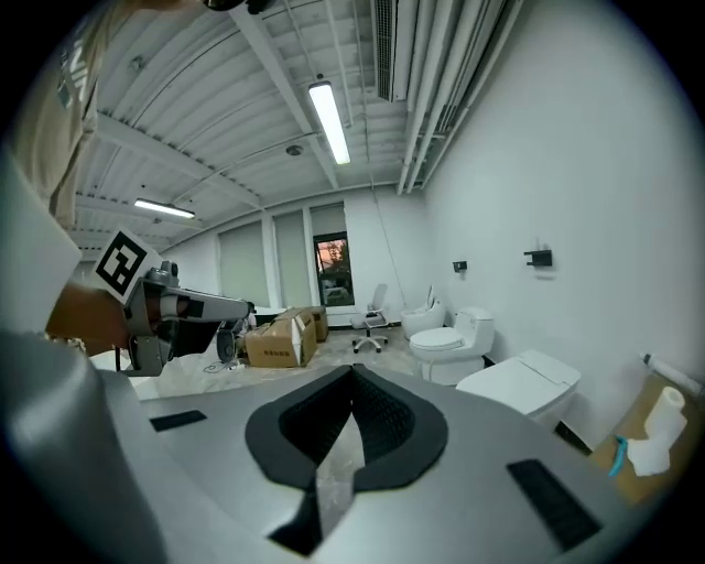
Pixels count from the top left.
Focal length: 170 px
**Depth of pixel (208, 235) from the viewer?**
3373 mm

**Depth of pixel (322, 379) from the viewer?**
85 mm

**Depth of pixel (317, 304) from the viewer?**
3231 mm

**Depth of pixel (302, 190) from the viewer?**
2907 mm

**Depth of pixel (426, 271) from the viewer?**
2866 mm

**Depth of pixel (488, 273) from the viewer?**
1346 mm

